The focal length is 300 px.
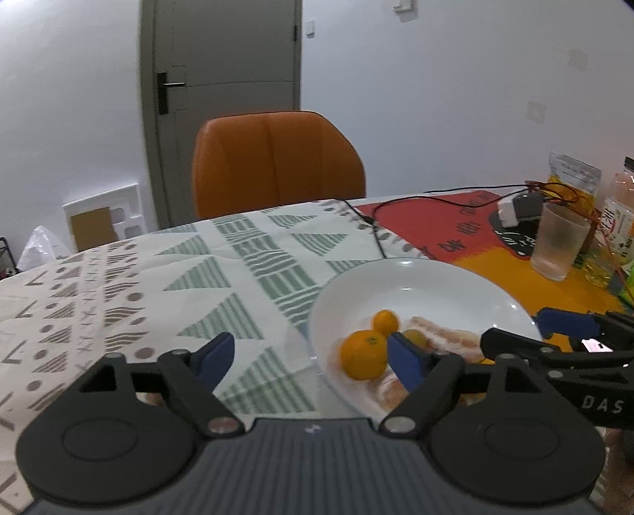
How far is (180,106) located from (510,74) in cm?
144.8

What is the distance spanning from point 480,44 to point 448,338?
2.805 feet

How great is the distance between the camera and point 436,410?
0.218ft

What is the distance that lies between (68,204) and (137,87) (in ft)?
2.290

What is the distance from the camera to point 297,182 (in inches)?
31.53

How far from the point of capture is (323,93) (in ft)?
4.534

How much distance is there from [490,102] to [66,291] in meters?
1.017

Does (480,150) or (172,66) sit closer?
(480,150)

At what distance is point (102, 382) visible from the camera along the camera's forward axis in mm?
72

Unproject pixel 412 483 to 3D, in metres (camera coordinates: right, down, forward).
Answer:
(0.017, 0.040, 0.041)

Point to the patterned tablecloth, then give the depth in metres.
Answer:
[153, 287], 0.310 metres

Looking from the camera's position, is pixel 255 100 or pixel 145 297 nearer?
pixel 145 297

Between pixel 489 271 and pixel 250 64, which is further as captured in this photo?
pixel 250 64

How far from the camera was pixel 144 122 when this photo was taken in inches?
48.83

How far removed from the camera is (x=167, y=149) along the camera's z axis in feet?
4.487

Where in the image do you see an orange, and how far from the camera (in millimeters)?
(362,354), 204 millimeters

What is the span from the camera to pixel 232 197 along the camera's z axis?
2.175 ft

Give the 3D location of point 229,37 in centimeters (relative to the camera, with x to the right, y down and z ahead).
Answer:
(-45.6, -116.7, 122.9)

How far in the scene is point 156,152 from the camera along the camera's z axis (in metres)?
1.345
